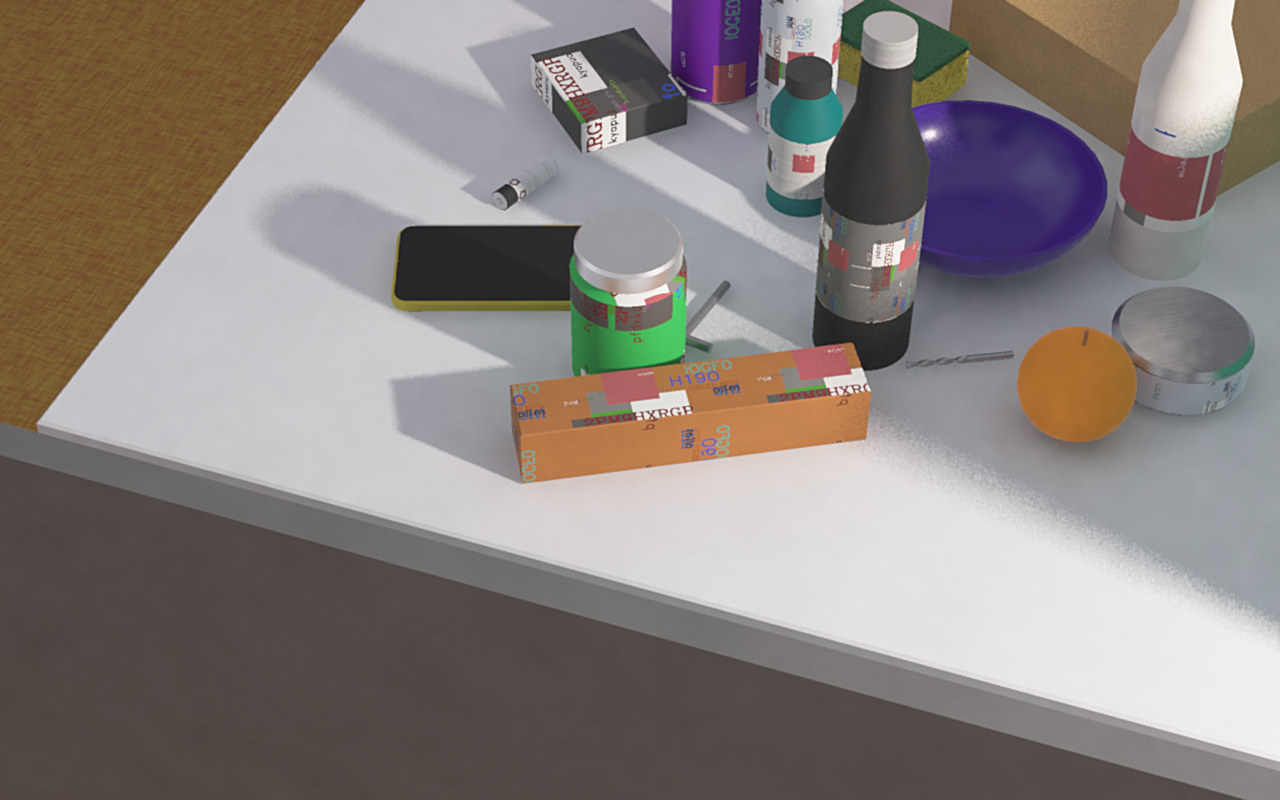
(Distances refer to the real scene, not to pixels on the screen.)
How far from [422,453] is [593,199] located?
0.836 feet

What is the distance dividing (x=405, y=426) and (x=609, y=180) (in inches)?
10.30

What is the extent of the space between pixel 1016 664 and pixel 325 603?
376mm

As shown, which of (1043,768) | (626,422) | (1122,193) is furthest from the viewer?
(1122,193)

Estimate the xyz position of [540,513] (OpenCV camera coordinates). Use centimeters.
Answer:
(-5.7, 6.5, 131.0)

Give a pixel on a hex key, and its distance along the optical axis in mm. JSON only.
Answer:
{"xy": [701, 316], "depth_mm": 1424}

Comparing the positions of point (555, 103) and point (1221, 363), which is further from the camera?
point (555, 103)

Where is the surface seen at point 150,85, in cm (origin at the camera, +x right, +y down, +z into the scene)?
(-67.9, -43.6, 318.0)

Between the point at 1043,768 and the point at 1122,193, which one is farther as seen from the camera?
the point at 1122,193

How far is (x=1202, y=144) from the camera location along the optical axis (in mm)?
1382

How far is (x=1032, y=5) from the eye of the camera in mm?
1570

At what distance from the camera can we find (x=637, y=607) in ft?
3.46

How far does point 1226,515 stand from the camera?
1311 millimetres

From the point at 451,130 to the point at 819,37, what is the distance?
261 mm

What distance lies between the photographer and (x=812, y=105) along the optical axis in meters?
1.45

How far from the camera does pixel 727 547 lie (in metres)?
1.29

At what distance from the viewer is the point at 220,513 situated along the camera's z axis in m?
1.10

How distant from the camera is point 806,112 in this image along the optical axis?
1448 millimetres
